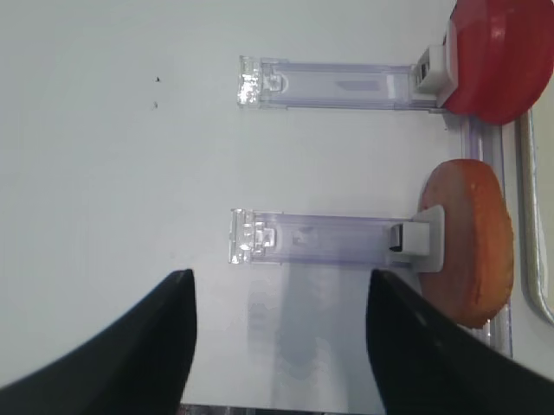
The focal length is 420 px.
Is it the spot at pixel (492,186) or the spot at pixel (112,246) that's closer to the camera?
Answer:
the spot at pixel (492,186)
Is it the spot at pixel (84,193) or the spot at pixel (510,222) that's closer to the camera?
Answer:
the spot at pixel (510,222)
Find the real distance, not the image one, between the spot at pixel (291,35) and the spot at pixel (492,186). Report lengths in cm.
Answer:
~18.9 cm
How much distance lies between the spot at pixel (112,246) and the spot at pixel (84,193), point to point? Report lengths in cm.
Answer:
~4.4 cm
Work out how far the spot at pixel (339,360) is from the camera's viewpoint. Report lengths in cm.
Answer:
~28.3 cm
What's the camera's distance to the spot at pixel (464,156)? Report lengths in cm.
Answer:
~30.7 cm
